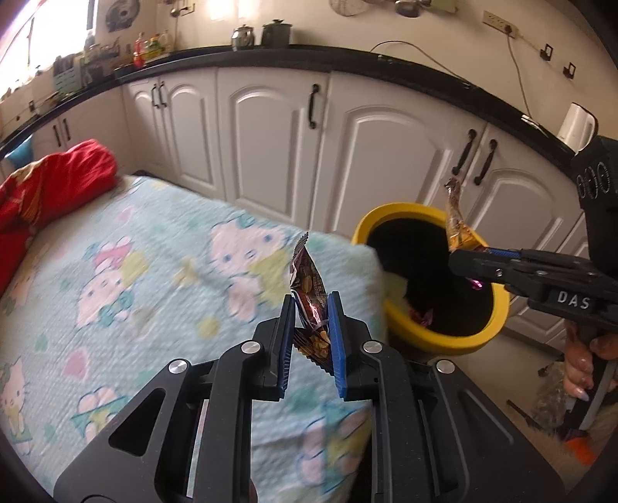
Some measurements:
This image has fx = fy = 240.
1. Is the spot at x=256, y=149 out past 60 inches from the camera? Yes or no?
No
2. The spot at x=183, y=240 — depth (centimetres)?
It's 22.7 centimetres away.
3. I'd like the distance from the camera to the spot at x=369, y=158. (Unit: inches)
It's roughly 23.1 inches from the lens.
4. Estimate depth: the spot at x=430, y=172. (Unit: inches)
I'd say 20.7 inches.
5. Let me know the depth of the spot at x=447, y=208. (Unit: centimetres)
It's 14.9 centimetres away.
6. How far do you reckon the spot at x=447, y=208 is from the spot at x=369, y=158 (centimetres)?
Close to 48.6 centimetres.
